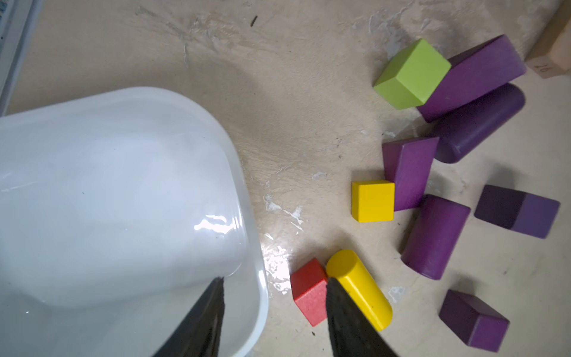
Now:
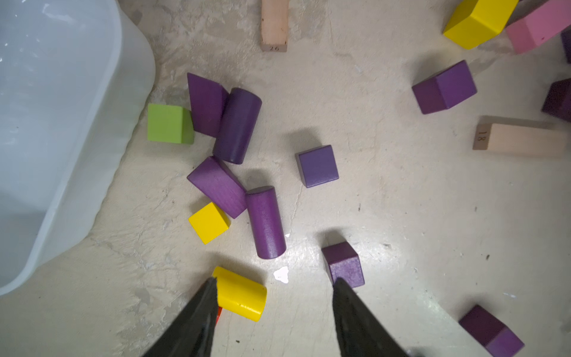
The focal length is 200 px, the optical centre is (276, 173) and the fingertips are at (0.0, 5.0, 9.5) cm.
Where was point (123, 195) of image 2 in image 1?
[292, 116]
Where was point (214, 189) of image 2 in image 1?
[406, 172]
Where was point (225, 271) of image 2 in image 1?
[360, 261]
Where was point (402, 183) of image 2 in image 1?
[555, 271]
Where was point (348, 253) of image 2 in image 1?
[496, 314]
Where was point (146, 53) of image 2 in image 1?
out of view
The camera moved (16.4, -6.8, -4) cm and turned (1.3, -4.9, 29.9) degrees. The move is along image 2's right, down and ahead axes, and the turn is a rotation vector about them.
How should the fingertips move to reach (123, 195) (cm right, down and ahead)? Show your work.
In image 1: (292, 116)
Lens distortion: small
With the camera's turn undone = (292, 116) rotated by (-1.3, 4.9, -29.9) degrees = (279, 116)
Disparity in x = 279 - 123 = 156 px
Pixels from centre = 279 - 276 = 3 px
Depth = (focal length * move right - pixels from centre * move ahead) / disparity = (200 * 16.4 - 3 * (-4)) / 156 = (3280 - (-12)) / 156 = 3292 / 156 = 21.1 cm
Right of the camera = (x - centre x) * depth / focal length = (123 - 276) * 21.1 / 200 = -16.1 cm
Down from the camera = (y - centre y) * depth / focal length = (195 - 173) * 21.1 / 200 = 2.3 cm
Offset = (right, down, depth) - fingertips = (-16.1, 2.3, 21.1) - (0.0, 5.0, 9.5) = (-16.1, -2.7, 11.6) cm
Between the fingers? no
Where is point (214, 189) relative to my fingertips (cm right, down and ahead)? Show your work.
In image 1: (406, 172)
Lens distortion: small
With the camera's turn undone = (406, 172) rotated by (-1.3, 4.9, -29.9) degrees = (412, 104)
Disparity in x = 412 - 214 = 198 px
Pixels from centre = 412 - 276 = 136 px
Depth = (focal length * move right - pixels from centre * move ahead) / disparity = (200 * 16.4 - 136 * (-4)) / 198 = (3280 - (-544)) / 198 = 3824 / 198 = 19.3 cm
Right of the camera = (x - centre x) * depth / focal length = (214 - 276) * 19.3 / 200 = -6.0 cm
Down from the camera = (y - centre y) * depth / focal length = (189 - 173) * 19.3 / 200 = 1.5 cm
Offset = (right, down, depth) - fingertips = (-6.0, 1.5, 19.3) - (0.0, 5.0, 9.5) = (-6.0, -3.5, 9.8) cm
Between the fingers? no
